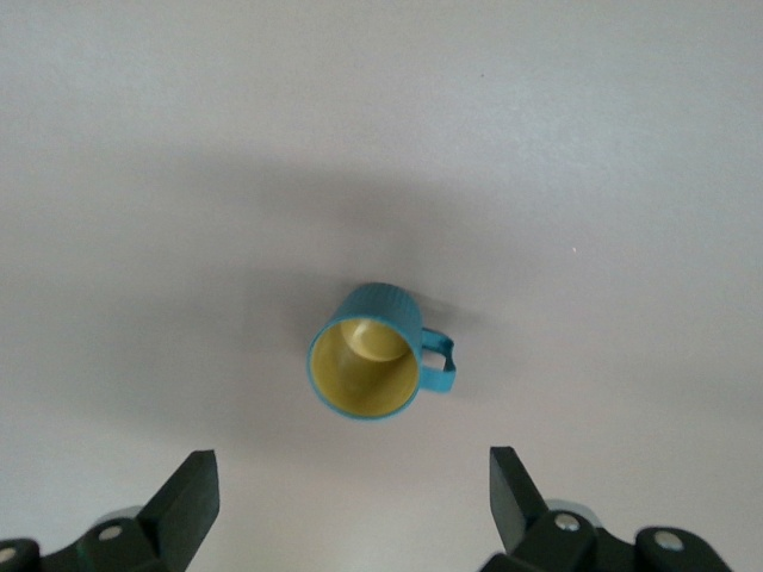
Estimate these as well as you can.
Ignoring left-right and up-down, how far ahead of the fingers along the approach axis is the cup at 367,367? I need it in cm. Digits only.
24.1
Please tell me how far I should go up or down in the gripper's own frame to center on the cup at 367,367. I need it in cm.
3.9 down
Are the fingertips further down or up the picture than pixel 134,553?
up
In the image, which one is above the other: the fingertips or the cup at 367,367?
the cup at 367,367
